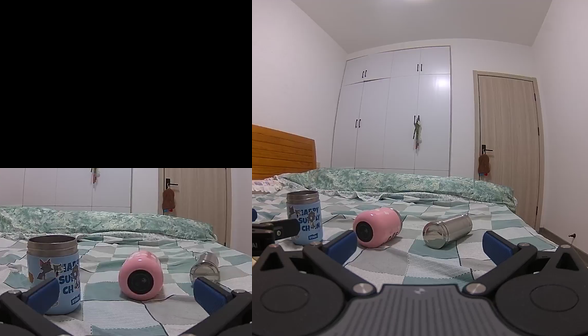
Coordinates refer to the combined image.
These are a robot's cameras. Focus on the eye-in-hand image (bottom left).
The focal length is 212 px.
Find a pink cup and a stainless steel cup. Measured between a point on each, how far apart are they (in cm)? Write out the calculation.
Pink cup: at (141, 275), depth ≈ 36.1 cm
Stainless steel cup: at (205, 268), depth ≈ 42.2 cm
Offset across the image ≈ 14.1 cm
Depth offset = 42.2 − 36.1 = 6.1 cm
Distance = √(offset across the image² + depth offset²) = √(14.1² + 6.1²) = 15.4 cm
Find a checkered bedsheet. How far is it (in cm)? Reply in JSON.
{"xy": [114, 309], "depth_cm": 31.6}
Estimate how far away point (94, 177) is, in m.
2.325
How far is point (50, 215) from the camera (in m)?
1.299
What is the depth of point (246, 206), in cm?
211.5
